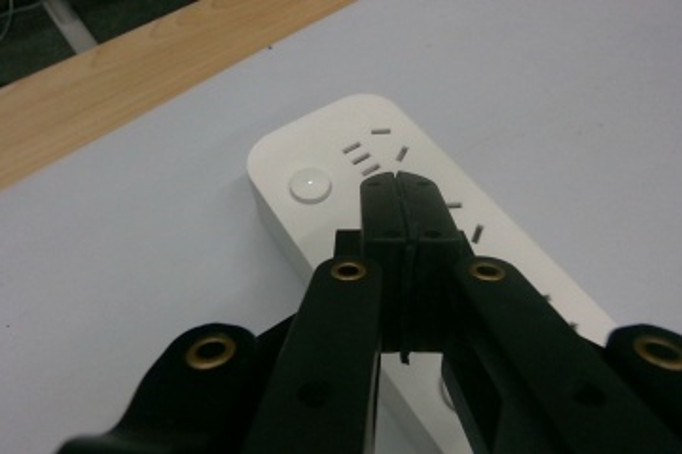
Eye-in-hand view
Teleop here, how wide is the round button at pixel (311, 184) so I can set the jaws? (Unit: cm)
1.4cm
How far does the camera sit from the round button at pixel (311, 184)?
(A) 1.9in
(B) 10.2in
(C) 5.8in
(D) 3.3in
C
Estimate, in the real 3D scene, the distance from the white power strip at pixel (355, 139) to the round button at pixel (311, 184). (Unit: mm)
28mm
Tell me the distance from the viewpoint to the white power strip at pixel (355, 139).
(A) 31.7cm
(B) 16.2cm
B
